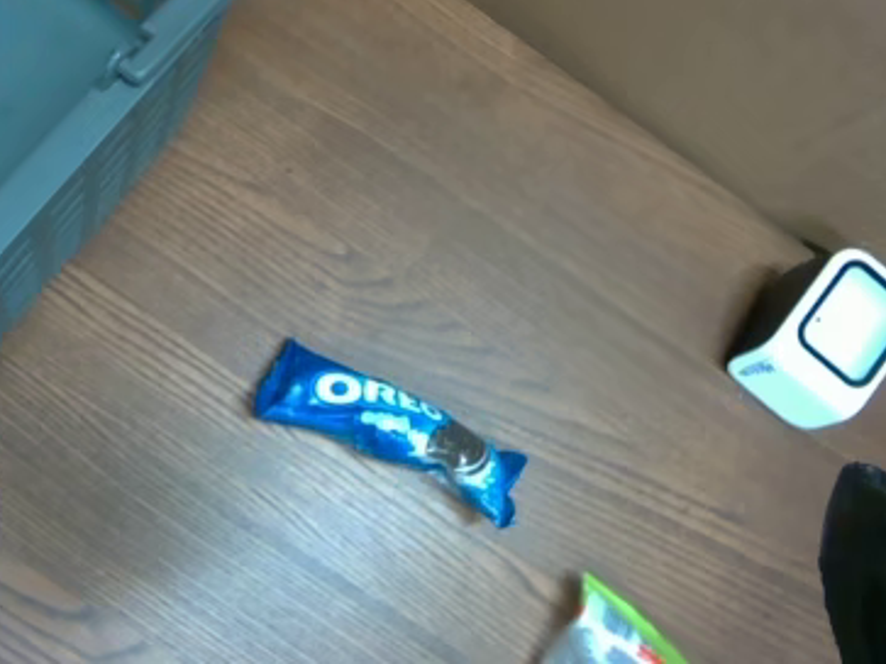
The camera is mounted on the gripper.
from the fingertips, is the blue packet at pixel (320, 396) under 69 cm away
yes
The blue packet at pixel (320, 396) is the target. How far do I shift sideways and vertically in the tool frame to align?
left: 5.0 cm, down: 25.3 cm
